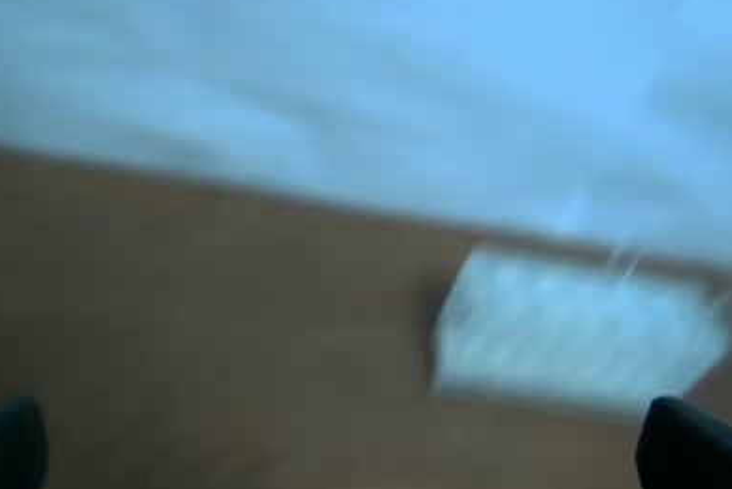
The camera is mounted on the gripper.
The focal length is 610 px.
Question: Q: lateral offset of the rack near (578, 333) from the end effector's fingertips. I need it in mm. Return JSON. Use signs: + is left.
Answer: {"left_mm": -153}

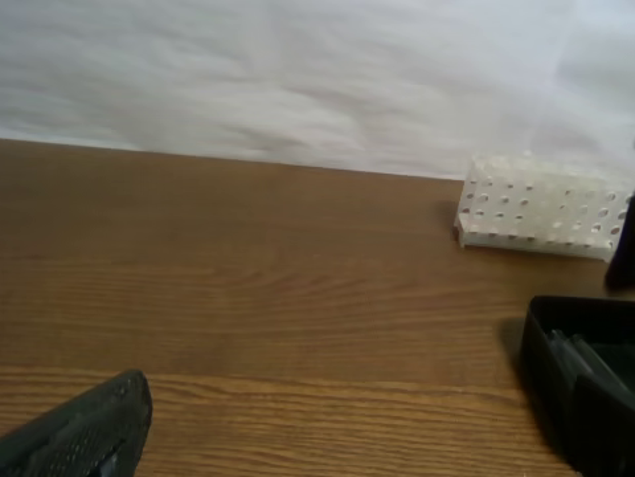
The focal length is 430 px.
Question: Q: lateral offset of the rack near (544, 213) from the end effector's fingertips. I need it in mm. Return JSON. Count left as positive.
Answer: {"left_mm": -195}

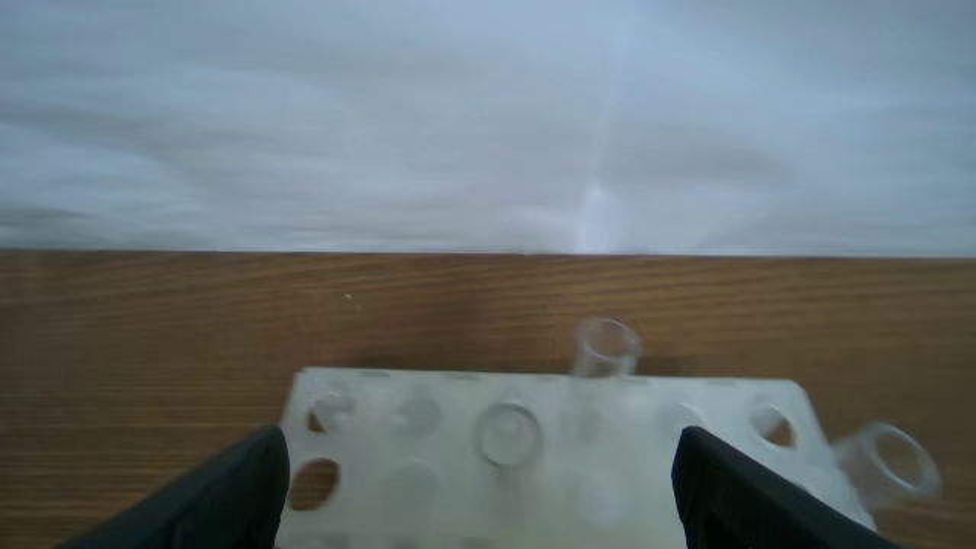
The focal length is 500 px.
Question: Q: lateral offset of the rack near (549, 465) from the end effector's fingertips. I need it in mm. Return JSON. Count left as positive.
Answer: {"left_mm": -22}

